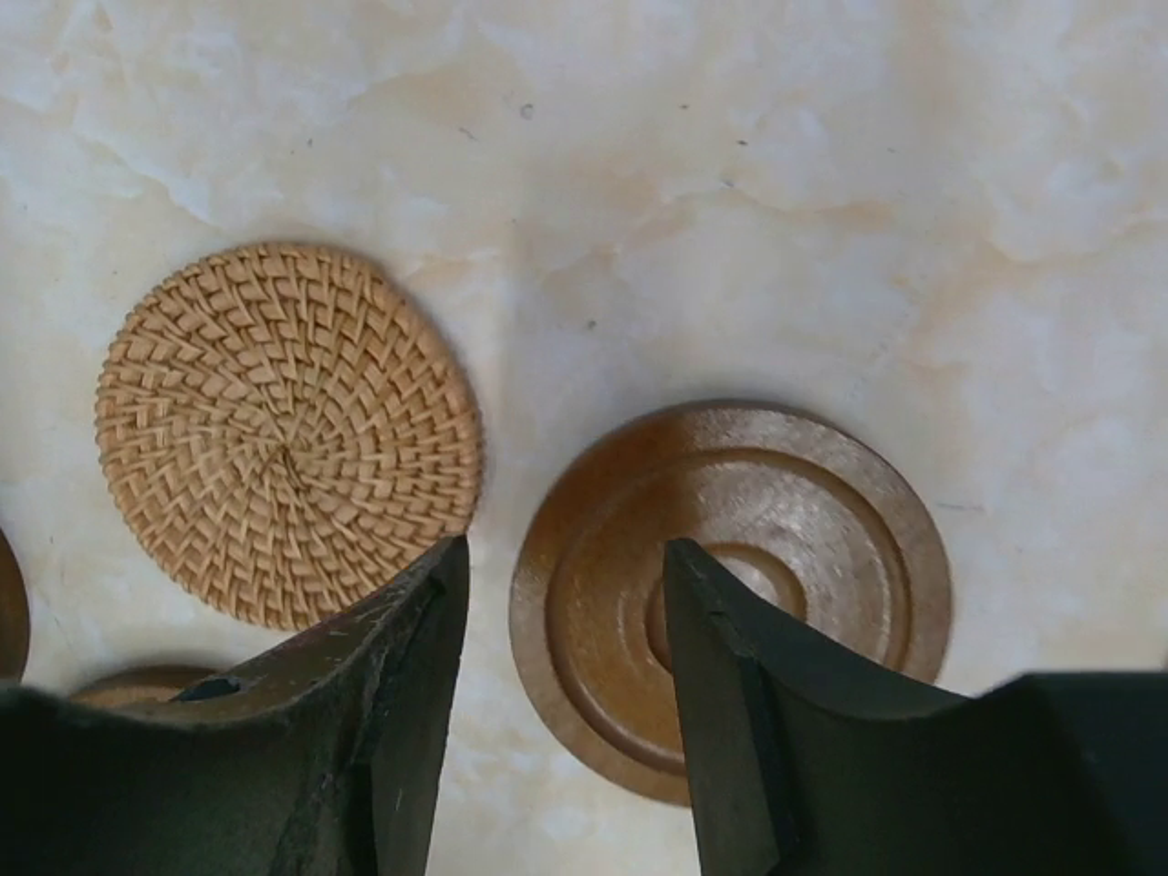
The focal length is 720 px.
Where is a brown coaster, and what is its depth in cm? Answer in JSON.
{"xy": [789, 500], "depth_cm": 17.6}
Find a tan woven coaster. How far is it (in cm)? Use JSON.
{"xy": [289, 446], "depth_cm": 17.9}
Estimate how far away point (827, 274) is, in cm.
17.0
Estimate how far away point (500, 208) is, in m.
0.169
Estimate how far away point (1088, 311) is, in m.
0.170
